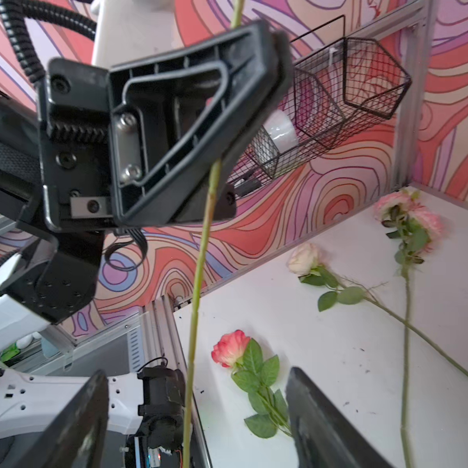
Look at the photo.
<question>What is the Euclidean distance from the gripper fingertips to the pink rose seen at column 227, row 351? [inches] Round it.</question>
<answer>17 in</answer>
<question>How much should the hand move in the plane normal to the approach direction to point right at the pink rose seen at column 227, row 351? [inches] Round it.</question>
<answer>2 in right, 13 in down</answer>
